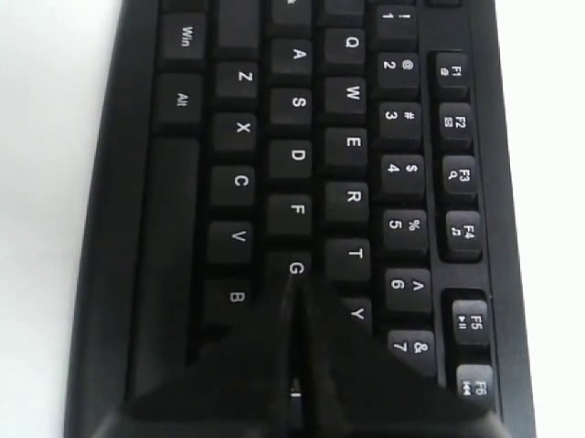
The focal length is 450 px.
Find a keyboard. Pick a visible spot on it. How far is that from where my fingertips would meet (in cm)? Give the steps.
Where the fingertips would meet: pixel (297, 326), depth ≈ 12.0 cm
Keyboard: pixel (289, 137), depth ≈ 15.6 cm
Forward = object depth - fingertip depth = 15.6 - 12.0 = 3.6 cm
Right of the fingertips ≈ -0.2 cm
Down from the fingertips ≈ -5.6 cm
Total distance = √(forward² + right² + down²) = √(3.6² + (-0.2)² + (-5.6)²) = 6.7 cm
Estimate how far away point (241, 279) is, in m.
0.144
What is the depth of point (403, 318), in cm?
14.3
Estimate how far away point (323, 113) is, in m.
0.156
